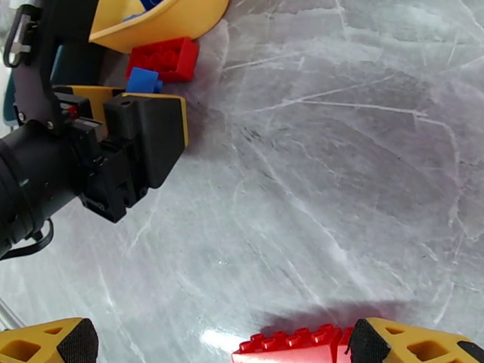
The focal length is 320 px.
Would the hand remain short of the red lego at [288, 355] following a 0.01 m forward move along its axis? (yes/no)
yes
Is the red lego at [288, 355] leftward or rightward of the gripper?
Right, judging by the image.
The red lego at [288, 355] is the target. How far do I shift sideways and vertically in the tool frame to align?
Go 0.036 m right and 0.073 m down.
